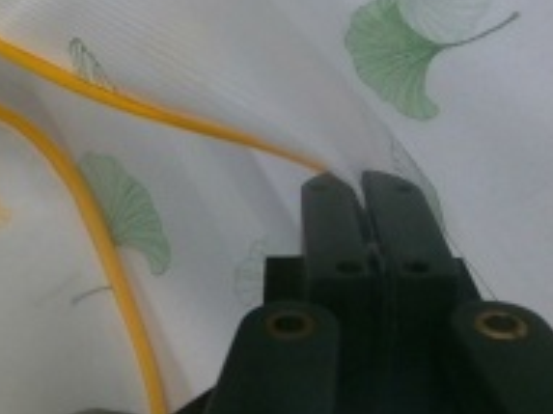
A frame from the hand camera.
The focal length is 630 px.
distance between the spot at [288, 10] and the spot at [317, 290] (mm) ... 181
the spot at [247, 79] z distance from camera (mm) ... 167
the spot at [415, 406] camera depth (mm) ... 80
